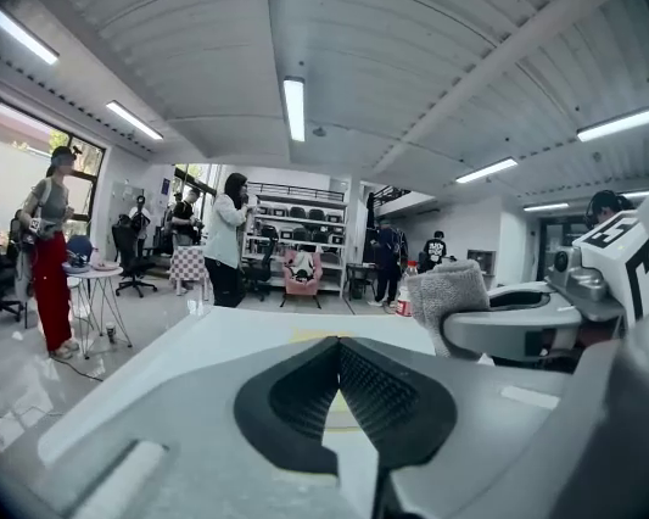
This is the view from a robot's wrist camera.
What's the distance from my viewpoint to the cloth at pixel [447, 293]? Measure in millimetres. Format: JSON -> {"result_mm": 130}
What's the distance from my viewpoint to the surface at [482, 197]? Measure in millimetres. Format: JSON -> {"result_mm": 3882}
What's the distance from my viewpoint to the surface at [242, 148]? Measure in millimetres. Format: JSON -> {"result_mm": 3311}
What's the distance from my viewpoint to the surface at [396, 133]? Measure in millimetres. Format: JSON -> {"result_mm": 2446}
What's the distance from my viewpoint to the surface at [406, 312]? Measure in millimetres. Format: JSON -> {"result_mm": 593}
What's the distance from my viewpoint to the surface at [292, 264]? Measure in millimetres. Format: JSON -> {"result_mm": 2906}
